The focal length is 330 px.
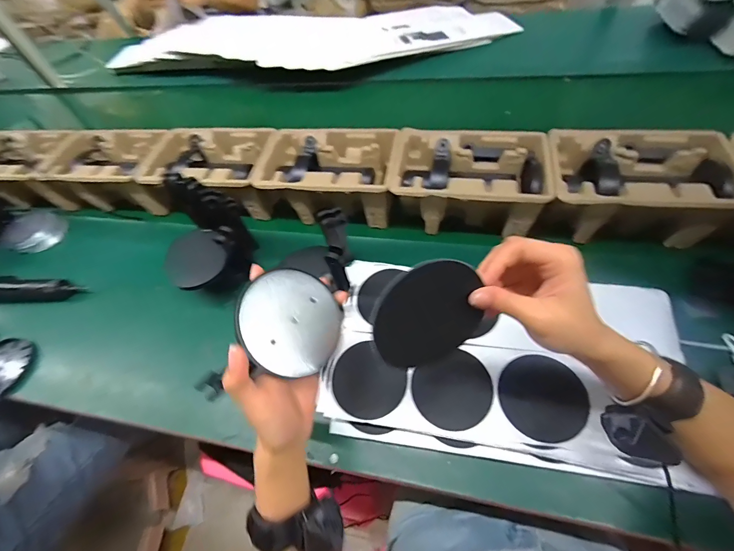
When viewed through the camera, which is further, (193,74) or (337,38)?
(193,74)

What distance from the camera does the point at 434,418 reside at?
15.11 inches

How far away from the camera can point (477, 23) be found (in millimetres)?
917

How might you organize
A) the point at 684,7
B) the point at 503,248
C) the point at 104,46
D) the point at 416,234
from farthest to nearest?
the point at 104,46 > the point at 684,7 > the point at 416,234 > the point at 503,248

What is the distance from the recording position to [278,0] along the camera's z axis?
5.416ft

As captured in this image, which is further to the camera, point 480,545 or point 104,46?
point 104,46

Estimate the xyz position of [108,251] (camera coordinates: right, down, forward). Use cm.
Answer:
(-49.3, -4.5, 63.7)

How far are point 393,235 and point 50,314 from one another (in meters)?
0.602

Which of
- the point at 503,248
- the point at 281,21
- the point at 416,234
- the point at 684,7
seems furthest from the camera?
the point at 281,21

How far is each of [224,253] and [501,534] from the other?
54.2 centimetres

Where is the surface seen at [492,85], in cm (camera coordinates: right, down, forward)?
(37.0, -55.7, 98.0)

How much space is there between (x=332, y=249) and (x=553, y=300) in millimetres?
248

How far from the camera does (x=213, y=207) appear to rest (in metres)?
0.466

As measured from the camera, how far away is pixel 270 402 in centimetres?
26.3

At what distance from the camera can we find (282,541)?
29.3 centimetres

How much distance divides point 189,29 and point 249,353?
1160 millimetres

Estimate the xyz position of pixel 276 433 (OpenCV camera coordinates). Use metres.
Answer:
(-0.072, 0.125, 0.265)

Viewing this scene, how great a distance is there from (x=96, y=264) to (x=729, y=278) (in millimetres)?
1001

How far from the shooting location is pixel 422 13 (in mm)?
973

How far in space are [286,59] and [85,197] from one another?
561mm

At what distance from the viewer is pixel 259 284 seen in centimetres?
29.4

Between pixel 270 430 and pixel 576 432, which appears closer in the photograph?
pixel 270 430

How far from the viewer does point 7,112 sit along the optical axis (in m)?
1.239
